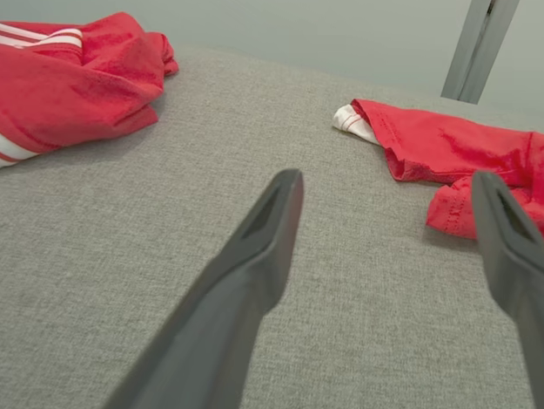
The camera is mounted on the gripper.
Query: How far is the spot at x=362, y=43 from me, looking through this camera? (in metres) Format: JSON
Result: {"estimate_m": 0.710}
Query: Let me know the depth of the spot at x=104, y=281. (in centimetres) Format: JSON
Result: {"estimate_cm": 23.3}
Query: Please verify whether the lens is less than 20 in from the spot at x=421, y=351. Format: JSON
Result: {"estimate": true}
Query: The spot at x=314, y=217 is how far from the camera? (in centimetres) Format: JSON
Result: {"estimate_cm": 26.7}
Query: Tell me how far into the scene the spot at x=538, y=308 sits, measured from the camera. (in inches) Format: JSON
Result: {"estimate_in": 2.5}
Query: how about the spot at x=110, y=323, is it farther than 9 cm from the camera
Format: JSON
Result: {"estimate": true}
